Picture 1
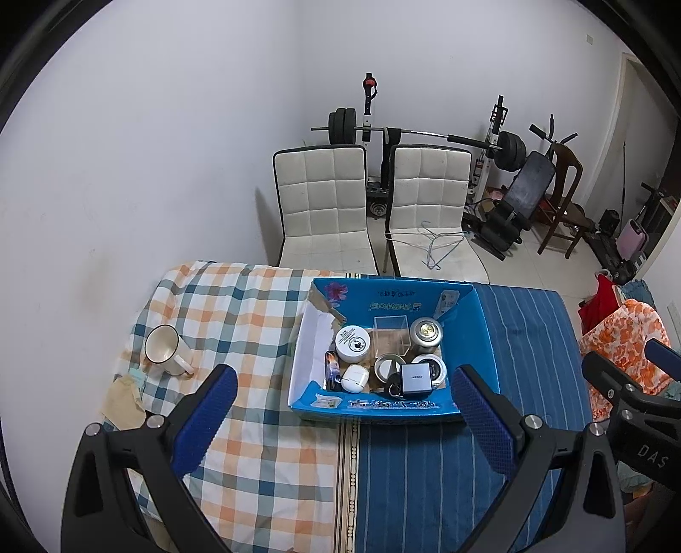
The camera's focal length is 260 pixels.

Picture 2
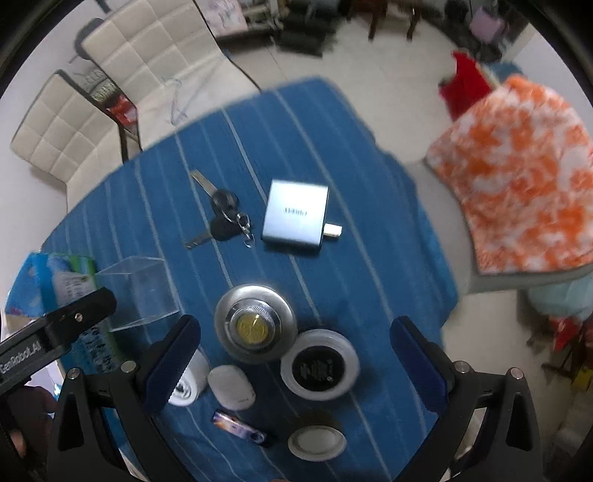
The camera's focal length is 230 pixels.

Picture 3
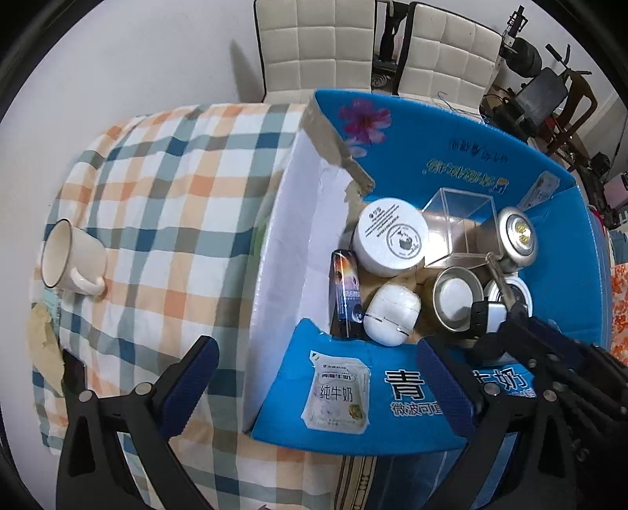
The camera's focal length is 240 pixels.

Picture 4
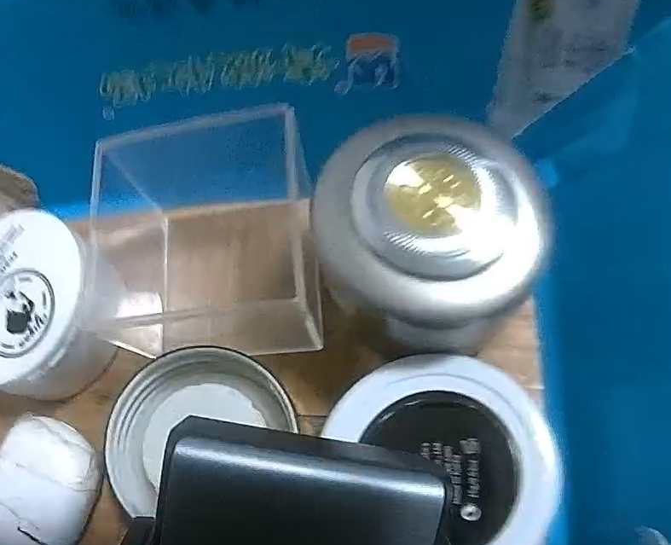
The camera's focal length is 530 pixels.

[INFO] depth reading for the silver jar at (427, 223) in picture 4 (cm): 14
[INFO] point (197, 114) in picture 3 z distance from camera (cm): 30
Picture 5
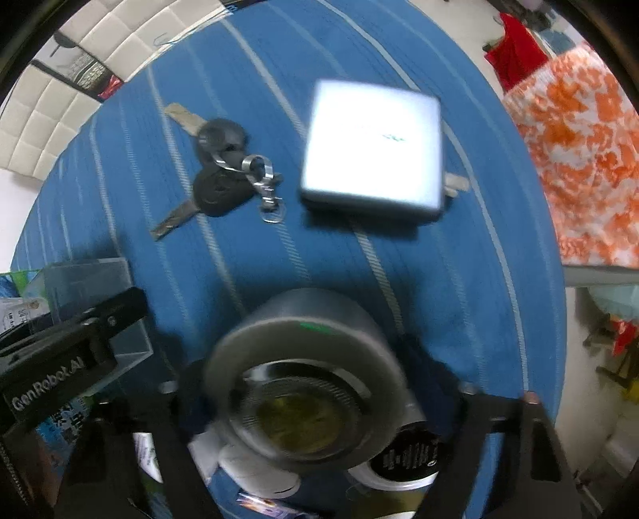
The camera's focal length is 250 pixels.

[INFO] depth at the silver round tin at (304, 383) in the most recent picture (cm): 6
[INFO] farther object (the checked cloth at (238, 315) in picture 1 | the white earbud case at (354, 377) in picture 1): checked cloth
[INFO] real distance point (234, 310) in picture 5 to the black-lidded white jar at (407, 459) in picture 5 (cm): 12
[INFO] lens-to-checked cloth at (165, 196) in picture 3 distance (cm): 26
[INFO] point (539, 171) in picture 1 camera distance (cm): 144
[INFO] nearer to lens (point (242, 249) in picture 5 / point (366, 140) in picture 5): point (366, 140) in picture 5
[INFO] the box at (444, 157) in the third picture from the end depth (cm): 20
